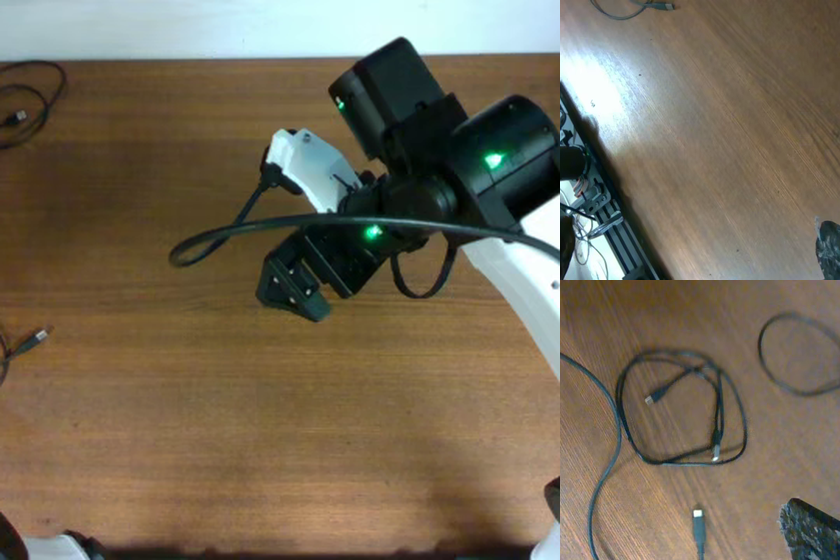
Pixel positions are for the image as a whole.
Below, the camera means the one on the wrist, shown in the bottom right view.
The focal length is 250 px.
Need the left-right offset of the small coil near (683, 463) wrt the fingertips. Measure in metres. right by 0.017
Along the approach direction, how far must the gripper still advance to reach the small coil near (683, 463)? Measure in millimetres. 155
